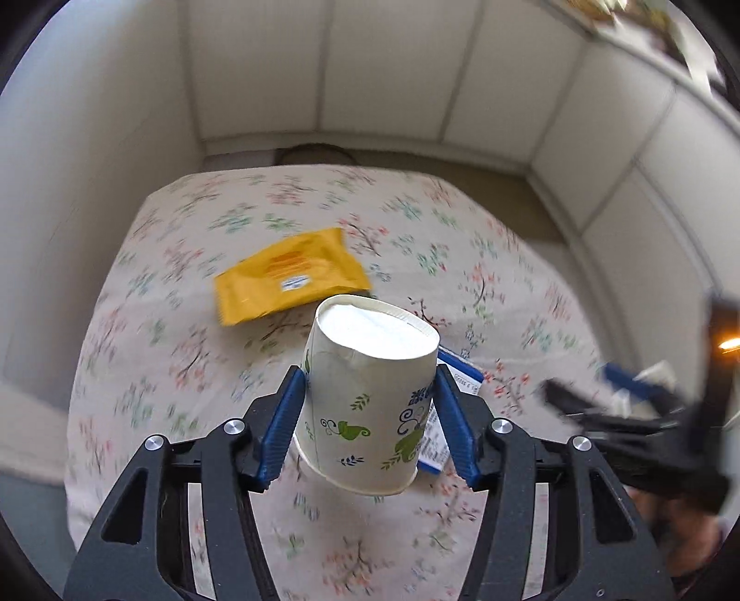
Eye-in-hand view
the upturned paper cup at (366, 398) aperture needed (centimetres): 5
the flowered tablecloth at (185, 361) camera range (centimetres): 20
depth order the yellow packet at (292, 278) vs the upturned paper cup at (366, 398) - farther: yellow packet
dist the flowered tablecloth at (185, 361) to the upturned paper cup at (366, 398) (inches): 8
